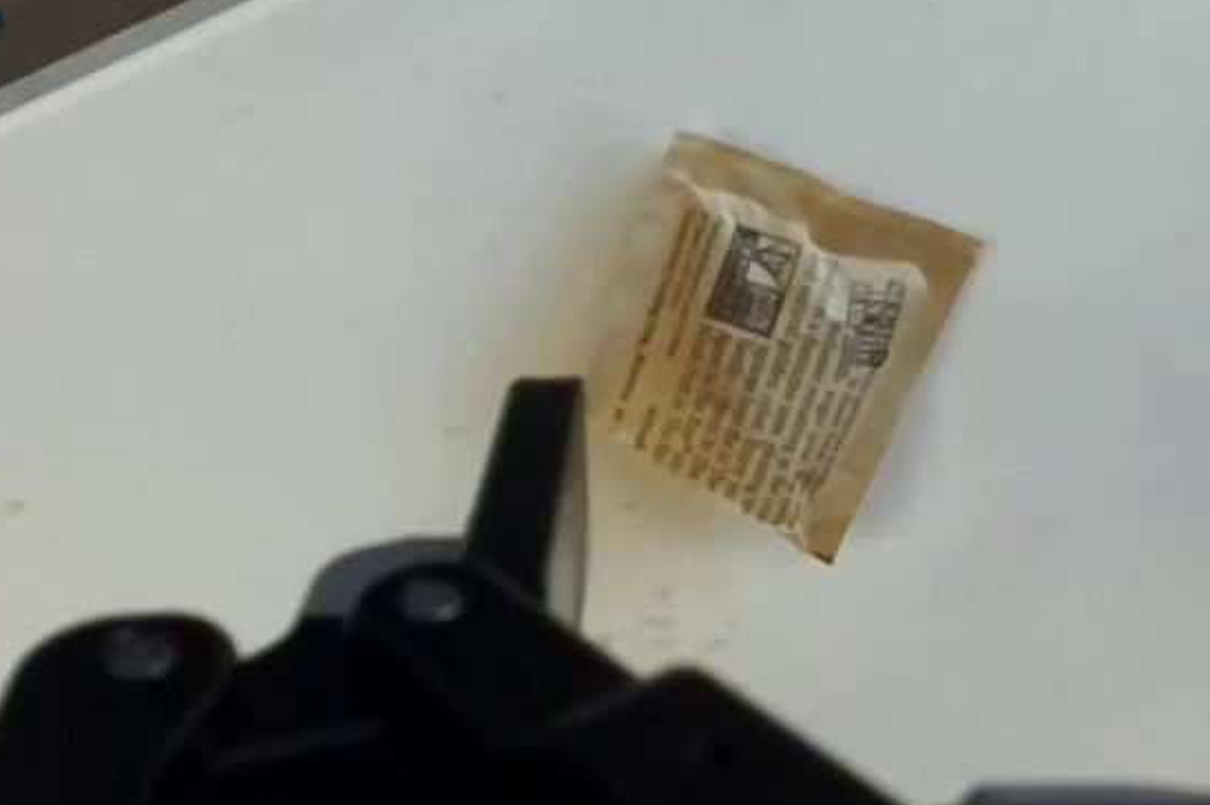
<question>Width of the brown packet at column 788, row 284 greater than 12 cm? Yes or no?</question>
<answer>No.</answer>
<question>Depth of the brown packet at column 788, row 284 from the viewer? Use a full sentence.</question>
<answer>In this image, the depth of the brown packet at column 788, row 284 is roughly 236 mm.</answer>
